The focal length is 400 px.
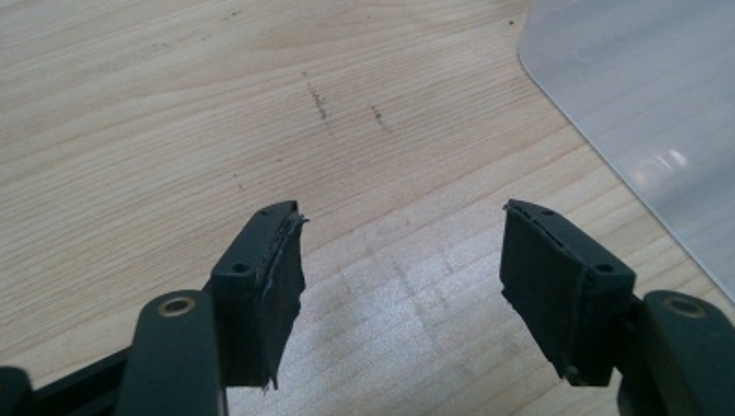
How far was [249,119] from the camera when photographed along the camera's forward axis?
0.569 ft

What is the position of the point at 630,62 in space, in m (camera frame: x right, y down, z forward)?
(0.111, -0.062, 0.171)

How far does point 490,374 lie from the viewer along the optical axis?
12.5 centimetres

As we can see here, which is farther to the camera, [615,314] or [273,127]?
[273,127]

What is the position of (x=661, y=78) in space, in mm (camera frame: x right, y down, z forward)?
(121, -53, 166)

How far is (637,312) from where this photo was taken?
68 mm

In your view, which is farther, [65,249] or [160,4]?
[160,4]

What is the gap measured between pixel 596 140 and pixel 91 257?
0.199 meters

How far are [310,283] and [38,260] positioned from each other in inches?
4.23

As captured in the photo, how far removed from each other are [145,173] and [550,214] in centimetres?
15.4

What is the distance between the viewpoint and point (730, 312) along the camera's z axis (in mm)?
127

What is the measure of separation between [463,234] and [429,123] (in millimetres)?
50

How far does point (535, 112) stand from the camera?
0.166m

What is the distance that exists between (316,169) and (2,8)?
0.694ft

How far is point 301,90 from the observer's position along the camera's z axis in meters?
0.178

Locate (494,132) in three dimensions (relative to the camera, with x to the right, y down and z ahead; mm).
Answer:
(51, -30, 163)

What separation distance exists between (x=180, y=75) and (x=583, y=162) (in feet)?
0.589

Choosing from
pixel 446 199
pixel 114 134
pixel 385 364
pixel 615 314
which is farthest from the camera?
pixel 114 134

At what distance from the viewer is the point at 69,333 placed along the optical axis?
0.453ft

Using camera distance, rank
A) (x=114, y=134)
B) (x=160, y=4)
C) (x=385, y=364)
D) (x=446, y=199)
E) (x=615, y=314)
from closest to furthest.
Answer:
(x=615, y=314) < (x=385, y=364) < (x=446, y=199) < (x=114, y=134) < (x=160, y=4)

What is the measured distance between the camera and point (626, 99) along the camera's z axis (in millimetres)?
163

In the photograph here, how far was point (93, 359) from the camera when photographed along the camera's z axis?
134 mm

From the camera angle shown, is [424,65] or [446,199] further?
[424,65]
